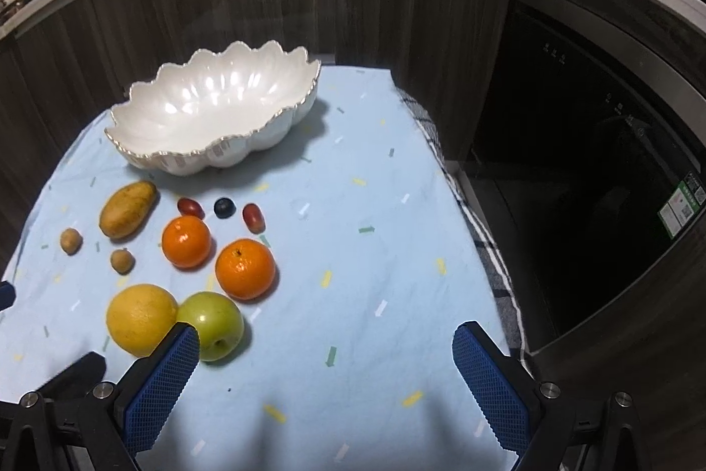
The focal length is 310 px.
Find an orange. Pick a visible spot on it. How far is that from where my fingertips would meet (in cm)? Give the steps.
Where the fingertips would meet: pixel (327, 319), depth ≈ 12.9 cm
Orange: pixel (244, 265), depth ≈ 21.8 cm
Forward = object depth - fingertip depth = 21.8 - 12.9 = 8.9 cm
Right of the fingertips ≈ -5.9 cm
Down from the fingertips ≈ -1.4 cm
Total distance = √(forward² + right² + down²) = √(8.9² + (-5.9)² + (-1.4)²) = 10.8 cm
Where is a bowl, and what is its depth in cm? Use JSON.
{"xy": [219, 107], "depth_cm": 42.0}
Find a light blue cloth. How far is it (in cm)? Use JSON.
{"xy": [389, 419], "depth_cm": 17.7}
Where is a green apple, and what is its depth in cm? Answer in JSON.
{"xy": [211, 313], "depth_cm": 18.6}
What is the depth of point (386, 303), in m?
0.231
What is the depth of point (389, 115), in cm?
37.5
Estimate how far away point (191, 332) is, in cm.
10.0
